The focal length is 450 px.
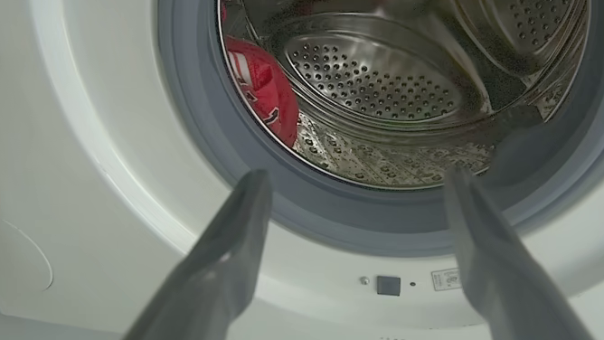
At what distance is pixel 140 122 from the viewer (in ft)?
1.25

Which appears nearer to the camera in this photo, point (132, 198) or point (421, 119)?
point (132, 198)

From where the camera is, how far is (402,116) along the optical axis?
0.76 meters

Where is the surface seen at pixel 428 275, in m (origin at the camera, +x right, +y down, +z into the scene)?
(0.115, 0.097, 0.398)

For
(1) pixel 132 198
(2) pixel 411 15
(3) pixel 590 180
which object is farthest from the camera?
(2) pixel 411 15

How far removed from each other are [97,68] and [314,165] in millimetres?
205

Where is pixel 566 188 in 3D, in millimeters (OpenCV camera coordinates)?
(202, 15, 316)

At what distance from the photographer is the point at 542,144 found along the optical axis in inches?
13.51

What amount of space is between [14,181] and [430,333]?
0.40m

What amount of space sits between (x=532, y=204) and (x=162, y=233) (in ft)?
1.05

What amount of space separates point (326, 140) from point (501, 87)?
0.29 metres

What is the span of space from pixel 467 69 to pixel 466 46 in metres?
0.04

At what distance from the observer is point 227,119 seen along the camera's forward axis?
1.259ft

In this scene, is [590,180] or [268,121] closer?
[590,180]

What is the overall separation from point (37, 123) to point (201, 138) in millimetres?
130

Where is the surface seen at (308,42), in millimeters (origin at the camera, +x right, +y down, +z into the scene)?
(10, -208, 722)

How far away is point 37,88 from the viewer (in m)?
0.36

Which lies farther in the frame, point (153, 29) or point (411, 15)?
point (411, 15)

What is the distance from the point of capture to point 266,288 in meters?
0.44

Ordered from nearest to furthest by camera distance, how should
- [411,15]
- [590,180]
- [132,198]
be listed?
[590,180] < [132,198] < [411,15]

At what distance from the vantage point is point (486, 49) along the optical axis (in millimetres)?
635

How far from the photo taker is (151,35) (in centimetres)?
33.8

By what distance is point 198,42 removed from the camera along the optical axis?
1.124 ft
